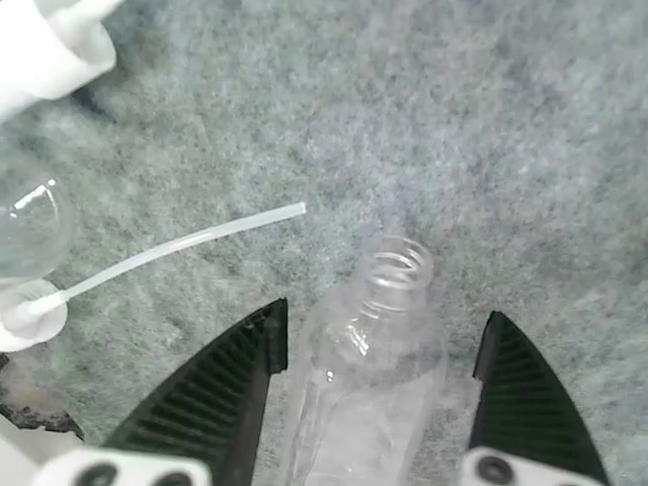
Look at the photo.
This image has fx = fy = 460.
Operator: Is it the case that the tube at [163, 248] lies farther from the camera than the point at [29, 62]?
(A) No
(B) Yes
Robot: B
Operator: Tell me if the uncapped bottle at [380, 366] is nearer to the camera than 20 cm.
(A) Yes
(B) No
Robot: A
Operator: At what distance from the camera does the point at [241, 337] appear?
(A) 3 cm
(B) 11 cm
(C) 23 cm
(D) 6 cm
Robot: B
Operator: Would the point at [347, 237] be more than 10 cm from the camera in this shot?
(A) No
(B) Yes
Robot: B
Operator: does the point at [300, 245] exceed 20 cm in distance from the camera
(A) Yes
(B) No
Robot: B
